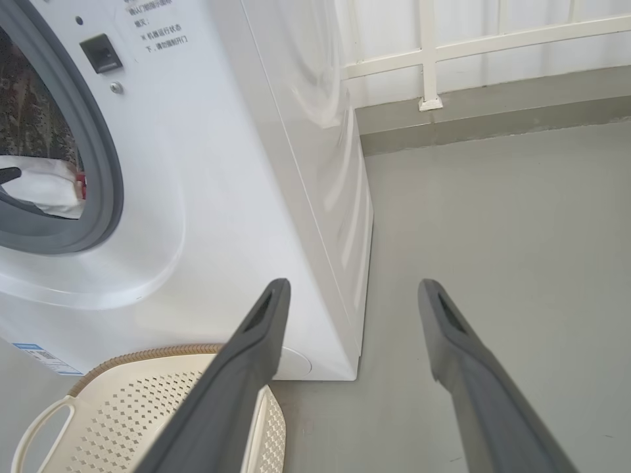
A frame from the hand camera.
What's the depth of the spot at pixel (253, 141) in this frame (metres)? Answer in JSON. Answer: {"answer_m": 0.229}
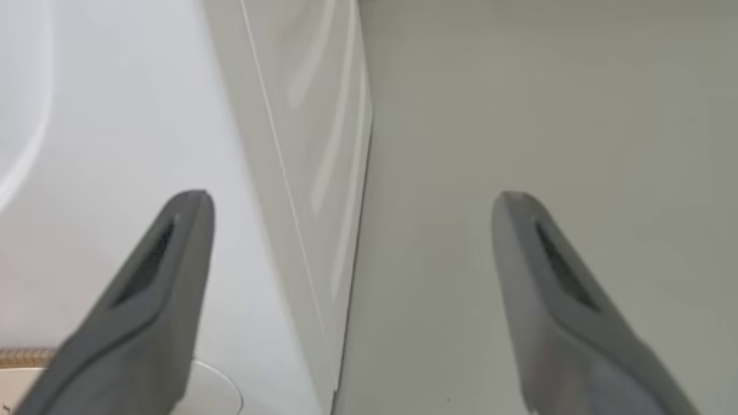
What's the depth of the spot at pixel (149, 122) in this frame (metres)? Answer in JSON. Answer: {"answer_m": 0.329}
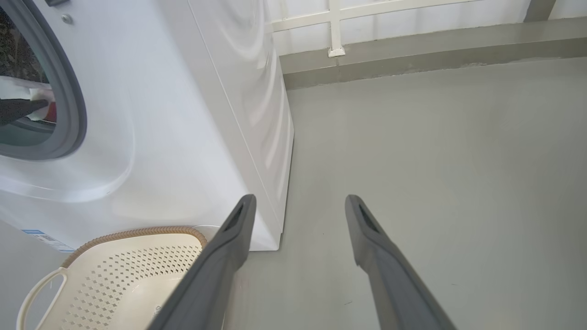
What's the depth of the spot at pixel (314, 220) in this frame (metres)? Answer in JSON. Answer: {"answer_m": 0.495}
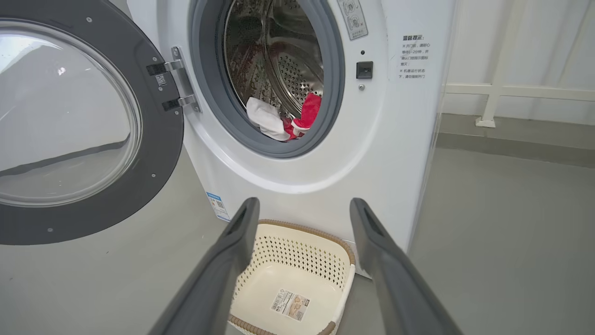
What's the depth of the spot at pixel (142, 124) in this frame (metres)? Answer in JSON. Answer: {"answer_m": 0.441}
